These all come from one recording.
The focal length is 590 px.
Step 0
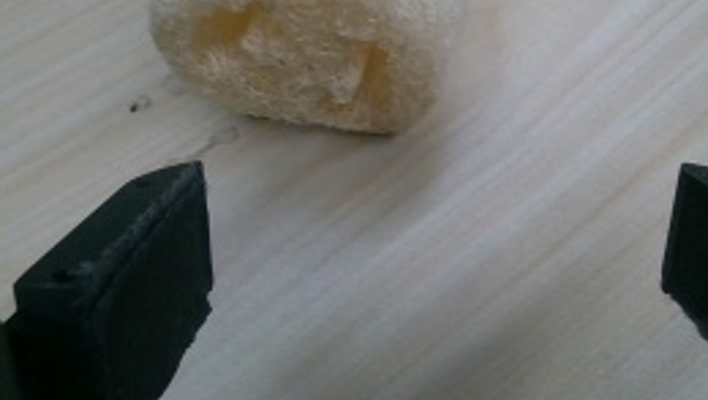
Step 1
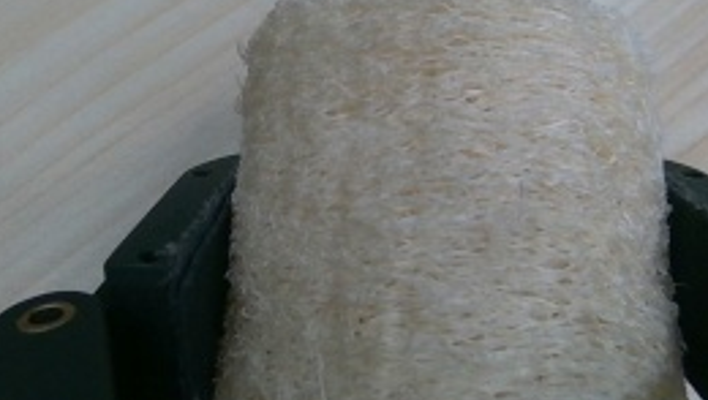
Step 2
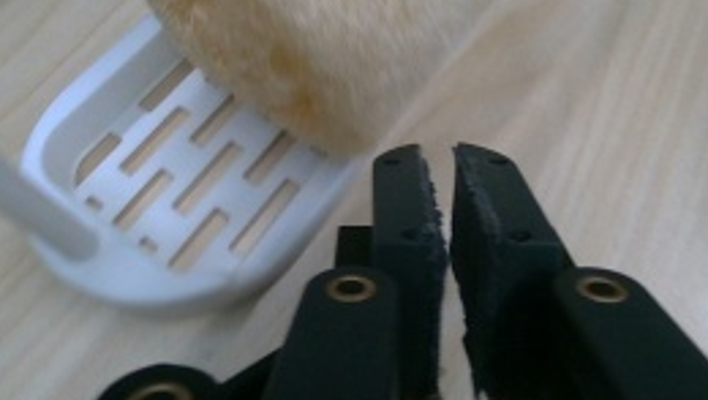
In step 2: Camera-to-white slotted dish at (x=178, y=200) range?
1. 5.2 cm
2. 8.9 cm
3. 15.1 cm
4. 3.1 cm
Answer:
3
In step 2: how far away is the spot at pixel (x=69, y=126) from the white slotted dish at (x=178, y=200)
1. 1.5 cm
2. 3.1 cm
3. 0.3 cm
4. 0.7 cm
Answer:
2
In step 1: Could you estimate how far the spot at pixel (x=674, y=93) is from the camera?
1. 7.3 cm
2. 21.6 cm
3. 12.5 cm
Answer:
3
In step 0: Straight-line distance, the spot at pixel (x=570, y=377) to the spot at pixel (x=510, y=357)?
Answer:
1.3 cm
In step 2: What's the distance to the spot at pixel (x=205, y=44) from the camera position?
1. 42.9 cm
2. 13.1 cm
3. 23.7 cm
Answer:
2
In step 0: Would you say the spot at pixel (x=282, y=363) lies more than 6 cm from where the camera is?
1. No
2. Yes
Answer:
2
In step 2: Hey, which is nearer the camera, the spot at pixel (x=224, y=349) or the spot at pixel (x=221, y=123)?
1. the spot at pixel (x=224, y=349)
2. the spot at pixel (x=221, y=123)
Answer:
1
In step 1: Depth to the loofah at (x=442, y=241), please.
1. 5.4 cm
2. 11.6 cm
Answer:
1
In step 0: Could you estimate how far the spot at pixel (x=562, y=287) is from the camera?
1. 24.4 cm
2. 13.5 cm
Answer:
2
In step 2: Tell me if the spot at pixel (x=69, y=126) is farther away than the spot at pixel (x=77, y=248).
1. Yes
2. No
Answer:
1
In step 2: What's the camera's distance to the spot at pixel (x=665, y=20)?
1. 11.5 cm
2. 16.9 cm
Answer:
2
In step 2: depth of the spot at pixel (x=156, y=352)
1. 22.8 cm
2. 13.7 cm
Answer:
2
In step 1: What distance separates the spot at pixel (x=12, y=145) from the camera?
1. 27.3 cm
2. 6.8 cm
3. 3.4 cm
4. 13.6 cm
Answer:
4
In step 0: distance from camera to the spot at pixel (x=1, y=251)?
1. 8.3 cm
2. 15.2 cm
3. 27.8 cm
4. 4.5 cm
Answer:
2
